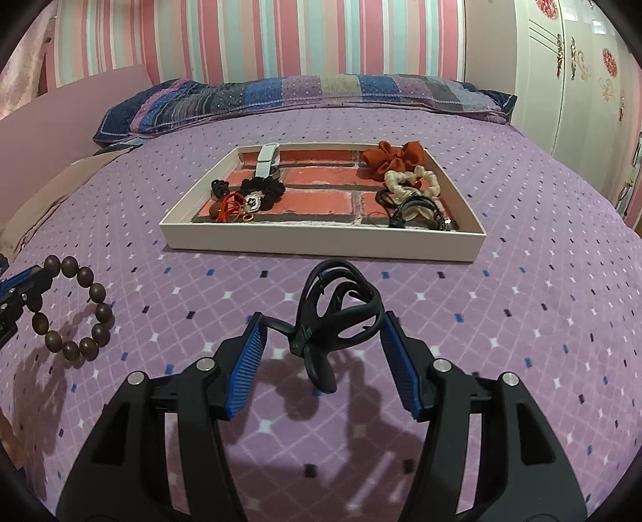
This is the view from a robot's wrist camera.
Quick one: the red bow near column 395, row 159 or the white tray near column 321, row 243, which is farther out from the camera? The red bow, it's more distant.
Compute the depth difference, the cream scrunchie near column 409, row 181 minus pixel column 174, row 217. Report lengths in millimeters. It's 50 mm farther away.
Length of the straight line joining the red bow near column 395, row 159 and the white tray near column 321, row 243? Report lengths in millimeters. It comes to 201 mm.
What is the distance between the camera and the purple bed cover near column 522, row 321? Report lengths in millimeters. About 154 mm from the camera.
